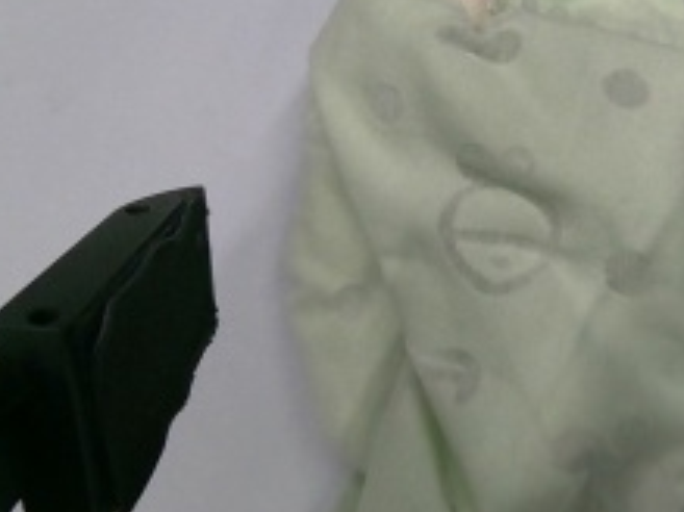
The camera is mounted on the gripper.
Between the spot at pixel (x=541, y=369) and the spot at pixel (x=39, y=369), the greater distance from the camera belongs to the spot at pixel (x=541, y=369).
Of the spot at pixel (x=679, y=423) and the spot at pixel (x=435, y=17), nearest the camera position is the spot at pixel (x=679, y=423).
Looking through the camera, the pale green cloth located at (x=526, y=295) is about 12.0 cm away.
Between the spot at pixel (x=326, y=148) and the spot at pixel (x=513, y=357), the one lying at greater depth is the spot at pixel (x=326, y=148).
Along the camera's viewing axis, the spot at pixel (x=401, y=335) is 13.6 cm out.
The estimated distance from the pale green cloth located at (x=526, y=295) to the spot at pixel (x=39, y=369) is 8.0 cm.
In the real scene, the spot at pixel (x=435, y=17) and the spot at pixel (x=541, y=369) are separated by 7.5 cm, point to point.
